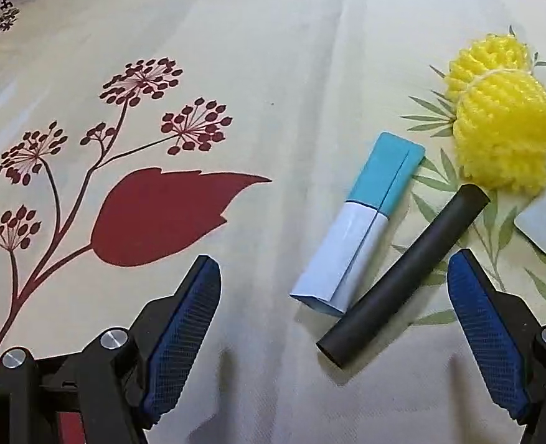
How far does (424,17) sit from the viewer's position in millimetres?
253

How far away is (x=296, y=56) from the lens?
23.0cm

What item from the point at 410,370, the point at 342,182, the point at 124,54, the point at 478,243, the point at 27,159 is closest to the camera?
the point at 410,370

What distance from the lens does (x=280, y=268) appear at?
0.151 meters

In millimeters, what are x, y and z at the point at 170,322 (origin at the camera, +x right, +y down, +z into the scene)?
(-25, 25, 89)

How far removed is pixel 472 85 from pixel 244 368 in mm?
152

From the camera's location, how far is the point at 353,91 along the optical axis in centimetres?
20.6

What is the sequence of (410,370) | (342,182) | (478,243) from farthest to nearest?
1. (342,182)
2. (478,243)
3. (410,370)

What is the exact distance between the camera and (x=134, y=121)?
0.682ft

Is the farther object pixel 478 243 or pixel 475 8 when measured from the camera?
pixel 475 8

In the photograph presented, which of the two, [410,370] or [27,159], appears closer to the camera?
[410,370]

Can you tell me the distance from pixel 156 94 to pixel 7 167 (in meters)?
0.110

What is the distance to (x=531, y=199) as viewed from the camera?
150mm

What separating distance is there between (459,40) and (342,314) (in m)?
0.224

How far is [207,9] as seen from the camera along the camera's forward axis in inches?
11.15

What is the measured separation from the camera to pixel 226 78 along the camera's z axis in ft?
0.732

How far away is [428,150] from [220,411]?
151mm

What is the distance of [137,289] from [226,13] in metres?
0.231

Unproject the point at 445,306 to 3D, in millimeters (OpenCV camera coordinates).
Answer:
(64, 34, 134)

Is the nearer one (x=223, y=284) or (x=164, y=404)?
(x=164, y=404)

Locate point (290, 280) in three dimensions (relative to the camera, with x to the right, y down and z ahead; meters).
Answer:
(0.006, 0.023, 0.147)

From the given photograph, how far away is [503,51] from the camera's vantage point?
144mm

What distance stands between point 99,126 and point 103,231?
0.254 ft
